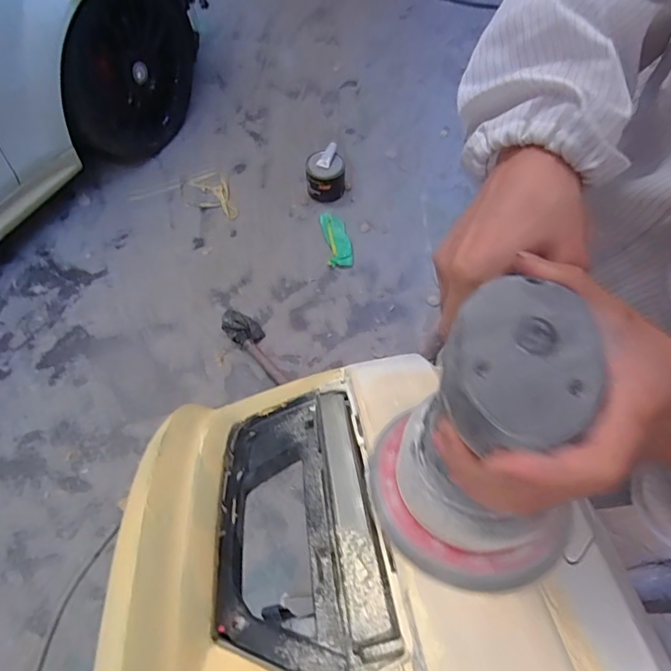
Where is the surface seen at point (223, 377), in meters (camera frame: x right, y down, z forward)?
(-0.364, 0.139, 1.462)

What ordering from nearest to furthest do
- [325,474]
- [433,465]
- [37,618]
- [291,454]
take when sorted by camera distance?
[433,465]
[325,474]
[291,454]
[37,618]

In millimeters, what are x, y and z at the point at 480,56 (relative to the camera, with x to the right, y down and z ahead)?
(103, -197, 317)

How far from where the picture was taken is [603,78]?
0.266 metres

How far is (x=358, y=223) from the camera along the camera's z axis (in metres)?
1.745

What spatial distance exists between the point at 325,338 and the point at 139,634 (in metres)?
1.265

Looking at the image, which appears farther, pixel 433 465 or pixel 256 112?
pixel 256 112

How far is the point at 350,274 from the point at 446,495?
1.419 meters

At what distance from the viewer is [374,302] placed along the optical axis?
1593 millimetres

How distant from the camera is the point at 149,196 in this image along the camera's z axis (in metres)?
1.862

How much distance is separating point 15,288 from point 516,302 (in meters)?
1.892

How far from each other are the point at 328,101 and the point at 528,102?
206.8cm

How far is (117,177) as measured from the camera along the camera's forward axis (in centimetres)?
185.2

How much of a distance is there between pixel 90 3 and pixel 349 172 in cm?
103.5

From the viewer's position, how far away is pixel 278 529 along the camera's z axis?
1258 millimetres

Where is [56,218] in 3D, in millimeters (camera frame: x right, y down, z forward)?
(-1078, -452, 1727)

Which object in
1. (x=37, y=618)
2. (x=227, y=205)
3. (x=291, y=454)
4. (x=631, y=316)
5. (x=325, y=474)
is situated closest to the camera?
(x=631, y=316)

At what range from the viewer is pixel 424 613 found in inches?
10.93

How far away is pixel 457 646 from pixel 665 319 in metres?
0.266

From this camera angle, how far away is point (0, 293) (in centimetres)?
160.9

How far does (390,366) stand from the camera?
20.30 inches

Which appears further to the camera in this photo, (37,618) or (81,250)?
(81,250)
